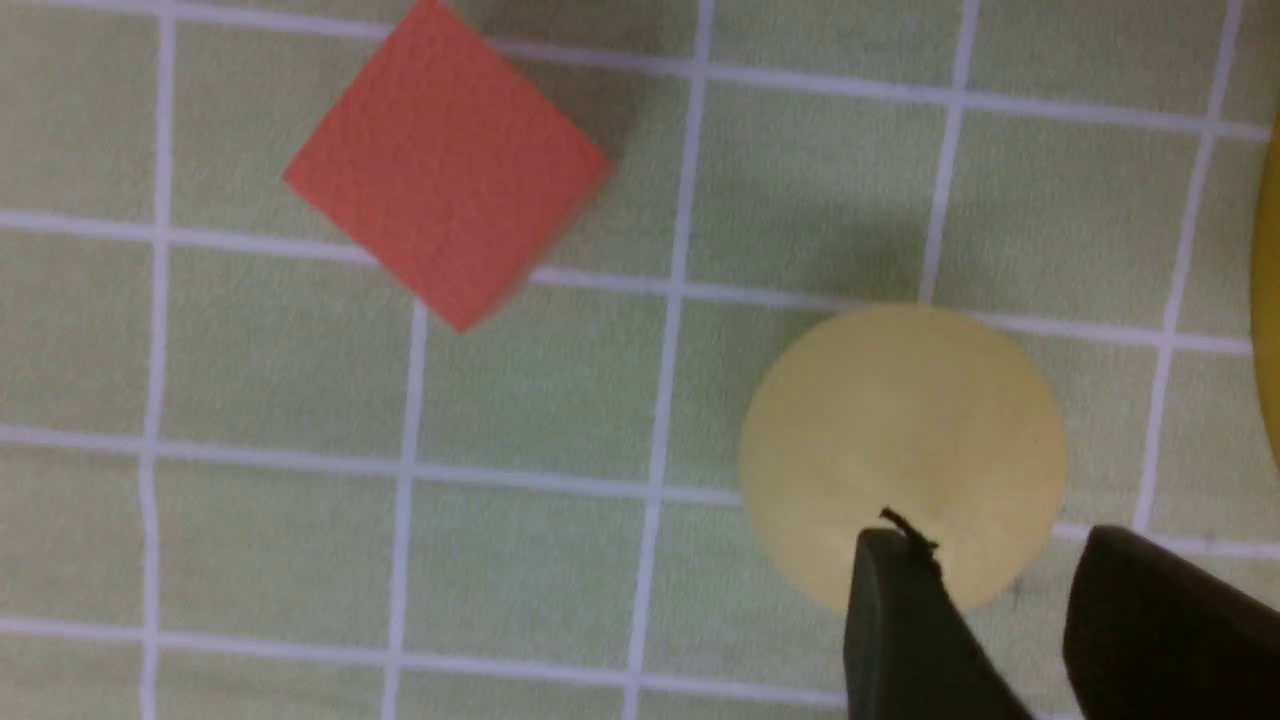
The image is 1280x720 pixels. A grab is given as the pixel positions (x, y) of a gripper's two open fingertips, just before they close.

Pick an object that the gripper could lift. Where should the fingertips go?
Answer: [[745, 611], [996, 269]]

